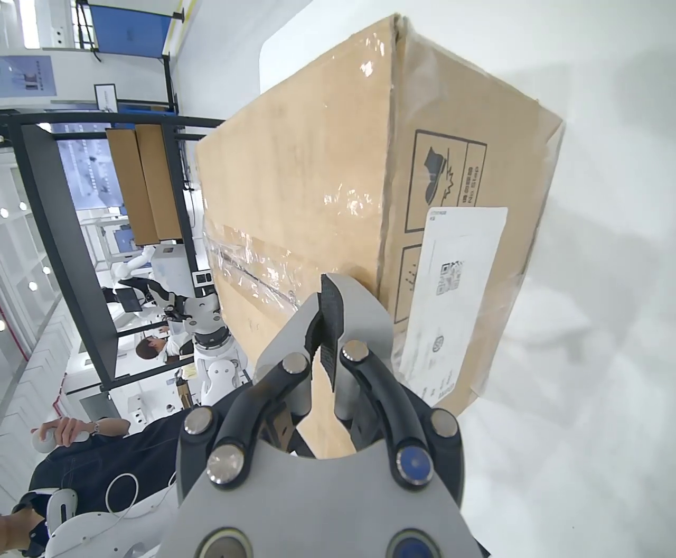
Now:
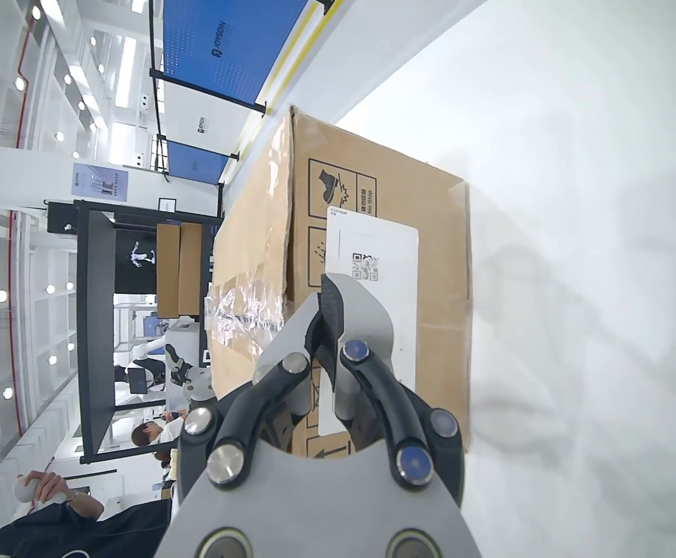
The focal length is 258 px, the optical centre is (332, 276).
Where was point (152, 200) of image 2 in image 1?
[87, 88]
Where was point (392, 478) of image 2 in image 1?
on the gripper
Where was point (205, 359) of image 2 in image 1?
[197, 282]
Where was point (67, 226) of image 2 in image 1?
[0, 136]
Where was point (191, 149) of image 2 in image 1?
[121, 13]
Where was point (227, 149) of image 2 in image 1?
[168, 8]
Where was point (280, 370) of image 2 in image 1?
on the gripper
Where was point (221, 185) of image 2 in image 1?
[166, 57]
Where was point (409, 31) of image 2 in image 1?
out of view
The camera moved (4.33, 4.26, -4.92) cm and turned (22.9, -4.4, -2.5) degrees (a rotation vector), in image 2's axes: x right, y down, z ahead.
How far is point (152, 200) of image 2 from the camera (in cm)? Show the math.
Same point in image 1: (87, 88)
Lens distortion: too large to triangulate
Estimated depth ≈ 300.7 cm
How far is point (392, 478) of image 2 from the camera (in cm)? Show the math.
Same point in image 1: it moves with the camera, so can't triangulate
Estimated depth ≈ 5.4 cm
